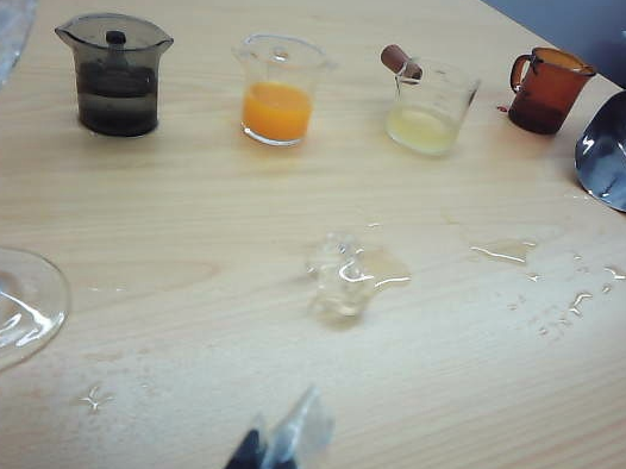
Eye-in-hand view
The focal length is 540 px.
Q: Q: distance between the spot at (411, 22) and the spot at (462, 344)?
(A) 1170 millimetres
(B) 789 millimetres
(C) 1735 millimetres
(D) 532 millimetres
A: (D) 532 millimetres
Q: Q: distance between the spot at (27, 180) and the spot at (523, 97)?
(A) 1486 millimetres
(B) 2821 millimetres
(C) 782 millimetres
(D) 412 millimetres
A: (D) 412 millimetres
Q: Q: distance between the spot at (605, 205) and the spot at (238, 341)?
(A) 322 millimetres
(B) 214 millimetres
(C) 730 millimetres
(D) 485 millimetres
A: (A) 322 millimetres
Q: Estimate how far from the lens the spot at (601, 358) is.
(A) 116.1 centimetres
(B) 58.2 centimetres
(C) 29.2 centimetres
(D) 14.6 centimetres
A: (C) 29.2 centimetres
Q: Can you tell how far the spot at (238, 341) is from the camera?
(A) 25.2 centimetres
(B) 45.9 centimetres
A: (A) 25.2 centimetres
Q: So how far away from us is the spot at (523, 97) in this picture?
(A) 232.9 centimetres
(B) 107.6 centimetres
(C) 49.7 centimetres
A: (C) 49.7 centimetres
